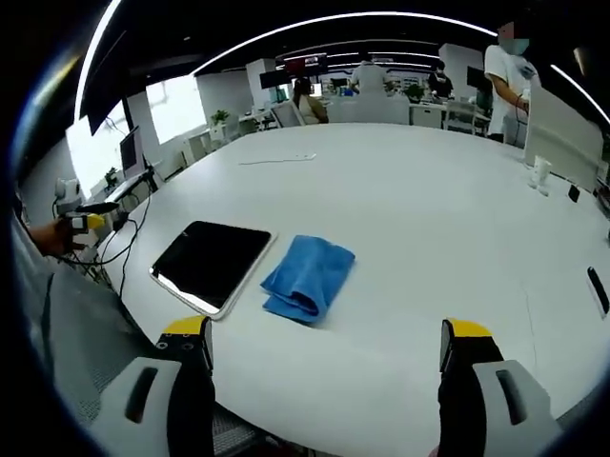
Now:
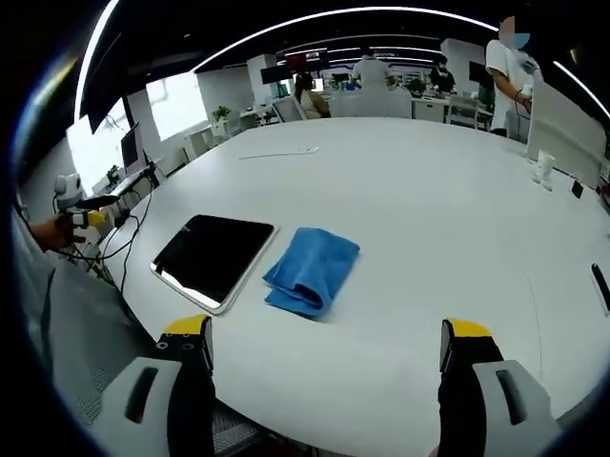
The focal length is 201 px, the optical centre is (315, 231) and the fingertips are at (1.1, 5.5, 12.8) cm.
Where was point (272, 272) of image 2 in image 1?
[269, 279]
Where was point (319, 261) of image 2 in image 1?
[315, 269]
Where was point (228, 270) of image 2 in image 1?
[226, 276]
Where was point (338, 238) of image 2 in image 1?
[335, 247]
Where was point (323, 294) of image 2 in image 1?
[319, 302]
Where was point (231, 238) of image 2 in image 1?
[228, 244]
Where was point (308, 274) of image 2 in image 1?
[305, 282]
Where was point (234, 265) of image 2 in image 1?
[233, 271]
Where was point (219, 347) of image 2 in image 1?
[219, 351]
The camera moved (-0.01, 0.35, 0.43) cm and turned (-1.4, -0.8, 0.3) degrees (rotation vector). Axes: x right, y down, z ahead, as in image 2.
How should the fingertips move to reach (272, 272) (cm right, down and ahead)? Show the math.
Same point in image 1: (269, 279)
Lens distortion: small
Without the rotation = (269, 279) rotated by (1.4, 0.8, -0.3) degrees = (272, 274)
Shift in y = 274 - 272 = 2 px, too small to triangulate
Depth: about 23.0 cm
Right of the camera: about -5.1 cm
Down from the camera: about 4.8 cm
From the fingertips = (right, down, depth) - fingertips = (-5.1, 4.8, 23.0) - (1.1, 5.5, 12.8) = (-6.2, -0.7, 10.2) cm
Would closing now pinch that exact spot? no
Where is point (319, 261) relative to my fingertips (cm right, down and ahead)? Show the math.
Same point in image 1: (315, 269)
Lens distortion: small
Without the rotation = (315, 269) rotated by (1.4, 0.8, -0.3) degrees = (318, 264)
Shift in y = 264 - 261 = 3 px, too small to triangulate
Depth: about 21.6 cm
Right of the camera = (x - centre x) * depth / focal length = (319 - 315) * 21.6 / 201 = 0.4 cm
Down from the camera = (y - centre y) * depth / focal length = (261 - 231) * 21.6 / 201 = 3.2 cm
From the fingertips = (right, down, depth) - fingertips = (0.4, 3.2, 21.6) - (1.1, 5.5, 12.8) = (-0.7, -2.3, 8.8) cm
Would closing now pinch that exact spot? no
